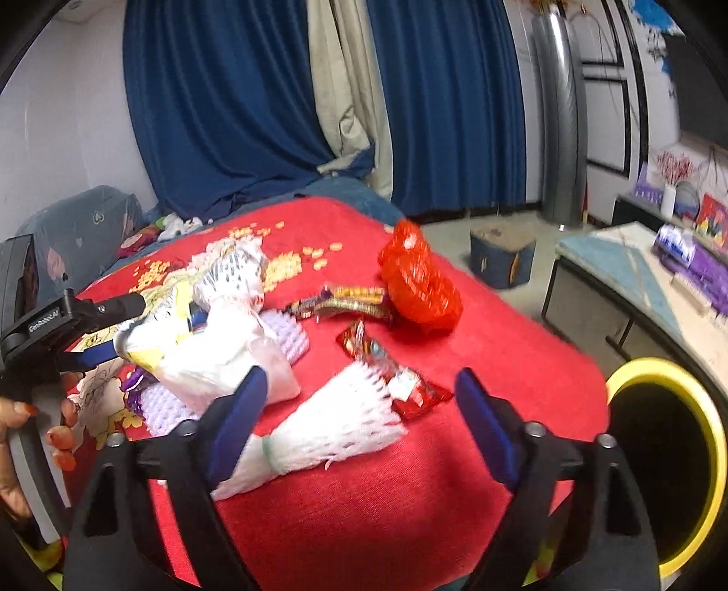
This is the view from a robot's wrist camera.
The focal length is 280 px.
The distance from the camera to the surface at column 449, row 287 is 0.20m.
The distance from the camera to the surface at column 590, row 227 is 1.72m.
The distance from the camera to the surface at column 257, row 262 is 0.22m.
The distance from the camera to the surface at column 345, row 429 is 0.12m.
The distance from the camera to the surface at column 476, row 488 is 0.11m.
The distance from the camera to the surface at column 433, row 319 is 0.18m.
